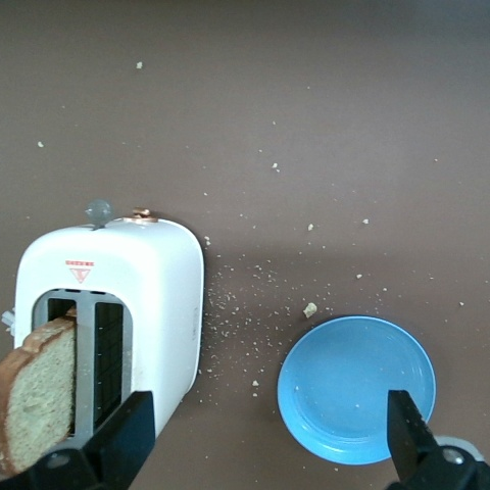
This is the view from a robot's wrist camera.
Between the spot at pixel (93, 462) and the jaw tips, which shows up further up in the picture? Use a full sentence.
In the picture, the jaw tips appear further up.
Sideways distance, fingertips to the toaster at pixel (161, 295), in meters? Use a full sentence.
The lateral shift required before the jaws line up with the toaster at pixel (161, 295) is 0.111 meters to the left.
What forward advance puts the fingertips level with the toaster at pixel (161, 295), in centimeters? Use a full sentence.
The toaster at pixel (161, 295) lies ahead of the gripper tips, along the gripper axis, by 18.9 centimeters.
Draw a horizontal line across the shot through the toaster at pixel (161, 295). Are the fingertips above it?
No.
